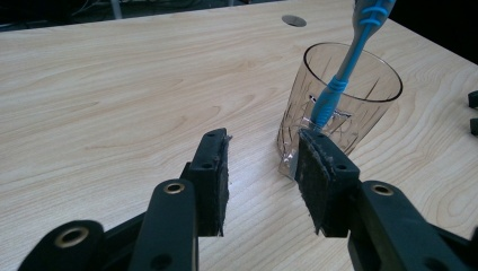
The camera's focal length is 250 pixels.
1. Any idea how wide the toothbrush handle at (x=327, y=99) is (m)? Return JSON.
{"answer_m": 0.011}
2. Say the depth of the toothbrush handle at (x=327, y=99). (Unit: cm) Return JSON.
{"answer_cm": 14.4}
